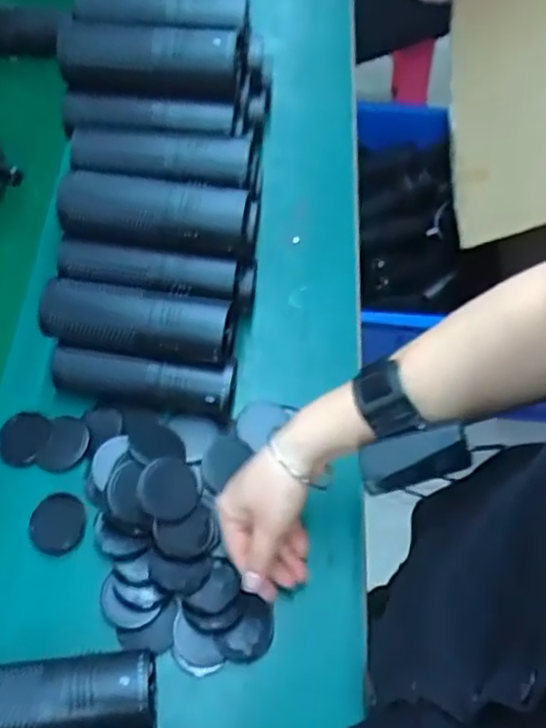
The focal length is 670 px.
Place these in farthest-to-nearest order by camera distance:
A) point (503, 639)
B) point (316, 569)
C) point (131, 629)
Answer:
point (316, 569), point (131, 629), point (503, 639)

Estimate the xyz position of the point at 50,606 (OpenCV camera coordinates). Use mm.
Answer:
(-183, 199, 552)

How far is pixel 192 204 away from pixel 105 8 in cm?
22.5

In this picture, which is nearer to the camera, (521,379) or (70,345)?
(521,379)

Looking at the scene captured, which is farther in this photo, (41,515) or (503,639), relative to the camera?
(41,515)

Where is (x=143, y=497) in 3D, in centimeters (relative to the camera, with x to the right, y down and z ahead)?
(-10.6, 10.9, 54.9)

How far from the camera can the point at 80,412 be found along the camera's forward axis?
0.636 m

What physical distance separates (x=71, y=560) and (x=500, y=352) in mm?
382

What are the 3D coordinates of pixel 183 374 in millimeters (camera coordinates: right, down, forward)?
(-80, 9, 596)

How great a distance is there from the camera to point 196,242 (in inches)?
22.74

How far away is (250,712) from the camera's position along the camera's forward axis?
533 millimetres

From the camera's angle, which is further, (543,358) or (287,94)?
(287,94)

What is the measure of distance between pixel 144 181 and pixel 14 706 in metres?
0.421

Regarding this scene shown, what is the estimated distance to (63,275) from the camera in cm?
59.8

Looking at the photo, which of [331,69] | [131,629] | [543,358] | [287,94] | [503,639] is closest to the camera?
[503,639]

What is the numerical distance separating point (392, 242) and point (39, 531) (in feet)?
3.431

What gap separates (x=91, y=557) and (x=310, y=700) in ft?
0.691

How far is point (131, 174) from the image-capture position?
58.7 cm

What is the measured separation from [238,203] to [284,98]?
32.1 centimetres

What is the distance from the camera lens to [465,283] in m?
1.375

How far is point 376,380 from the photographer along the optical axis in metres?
0.468

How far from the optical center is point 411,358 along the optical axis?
45.9cm

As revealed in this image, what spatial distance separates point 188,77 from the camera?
0.621 meters
